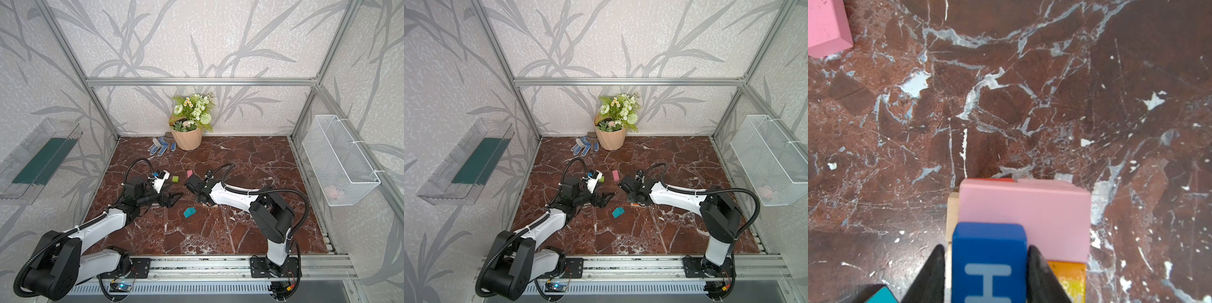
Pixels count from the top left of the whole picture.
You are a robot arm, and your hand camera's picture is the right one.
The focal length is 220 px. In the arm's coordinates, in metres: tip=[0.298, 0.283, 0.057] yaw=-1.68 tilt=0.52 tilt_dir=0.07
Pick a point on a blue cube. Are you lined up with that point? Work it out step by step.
Blue cube: pixel (988, 270)
Where the gripper would land: (981, 255)
Gap right in the image ≈ 0.004 m
Gap up in the image ≈ 0.000 m
Image right, in the arm's axes = (cos(yaw), sin(yaw)) = (cos(-1.68), sin(-1.68)) = (-0.109, -0.994)
Image up, in the arm's axes = (-sin(yaw), cos(yaw)) = (0.994, -0.109)
Move = gap right × image right + gap up × image up = 0.004 × (-0.109, -0.994) + 0.000 × (0.994, -0.109) = (0.000, -0.004) m
Goal = tip + move = (0.298, 0.283) + (0.000, -0.004) = (0.298, 0.279) m
Length of the move = √(0.000² + (-0.004)²) = 0.004 m
Lined up (within 0.02 m)? 0.004 < 0.02, so yes
